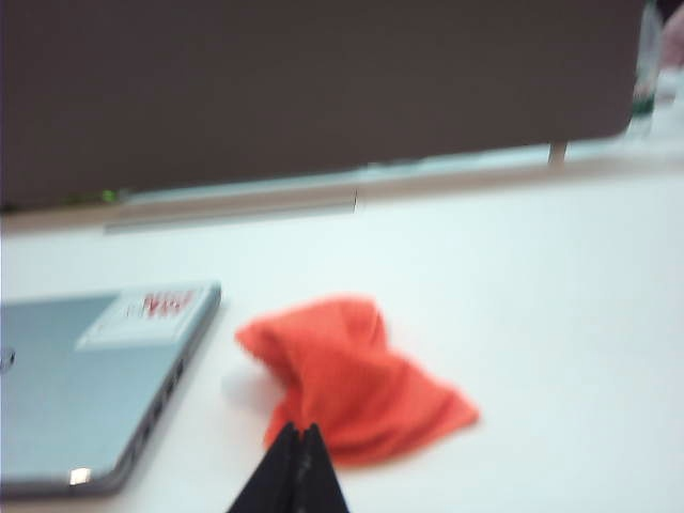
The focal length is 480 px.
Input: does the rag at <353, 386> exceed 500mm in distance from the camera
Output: No.
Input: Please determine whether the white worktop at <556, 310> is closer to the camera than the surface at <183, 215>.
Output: Yes.
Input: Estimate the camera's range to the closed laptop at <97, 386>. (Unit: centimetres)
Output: 35.0cm.
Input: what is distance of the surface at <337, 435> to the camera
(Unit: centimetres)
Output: 28.4cm.
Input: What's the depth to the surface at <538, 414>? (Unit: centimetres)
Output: 30.2cm.
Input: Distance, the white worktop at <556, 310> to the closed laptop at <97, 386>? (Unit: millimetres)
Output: 356mm.
